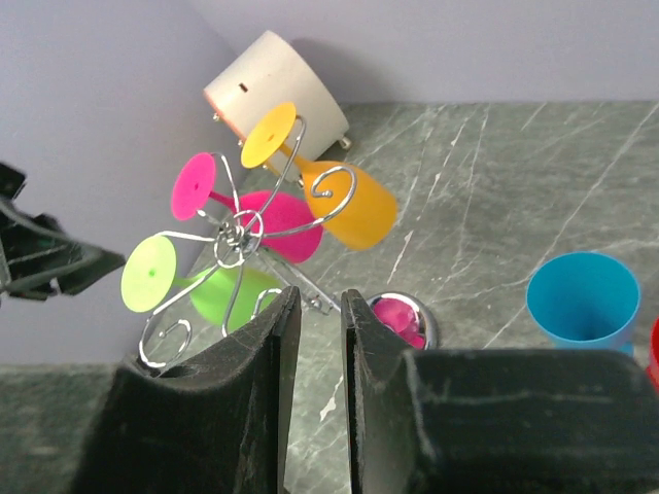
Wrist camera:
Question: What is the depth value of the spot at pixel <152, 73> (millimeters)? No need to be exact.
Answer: ~827 mm

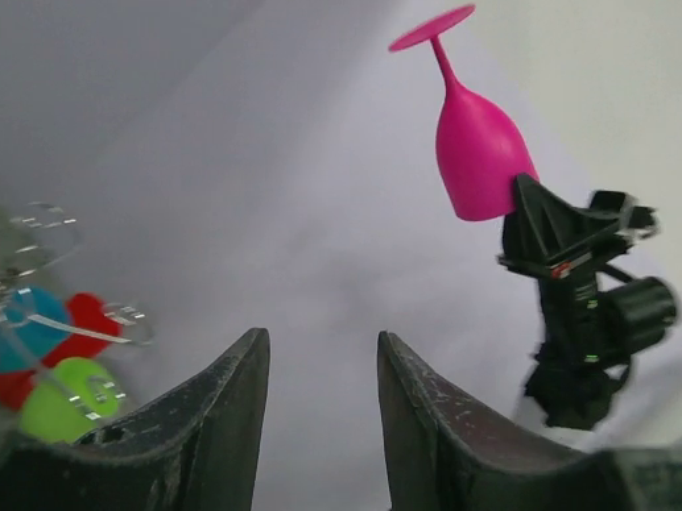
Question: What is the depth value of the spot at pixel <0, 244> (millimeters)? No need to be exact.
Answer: ~885 mm

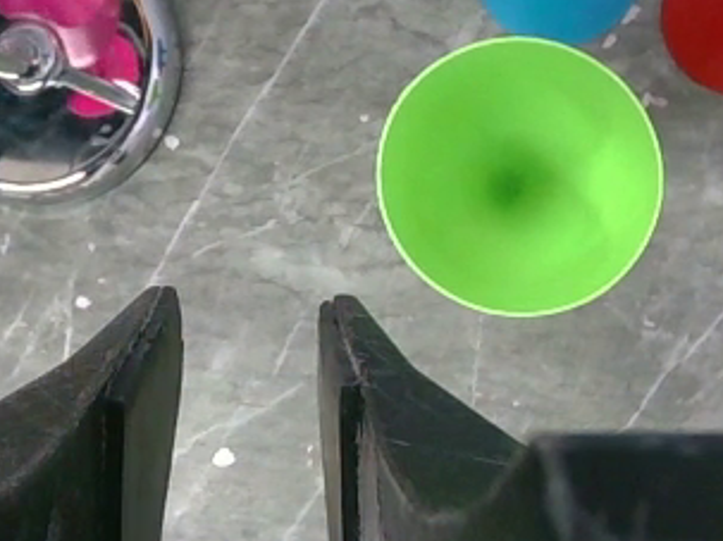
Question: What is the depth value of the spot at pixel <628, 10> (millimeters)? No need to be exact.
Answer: ~429 mm

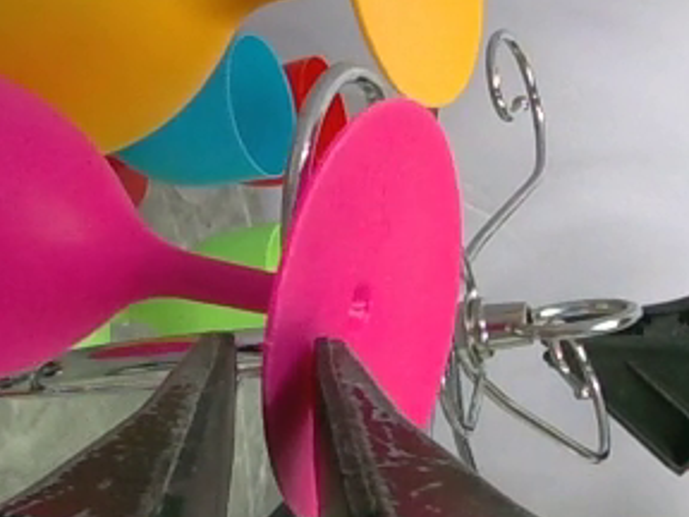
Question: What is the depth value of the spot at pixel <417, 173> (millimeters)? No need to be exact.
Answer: ~165 mm

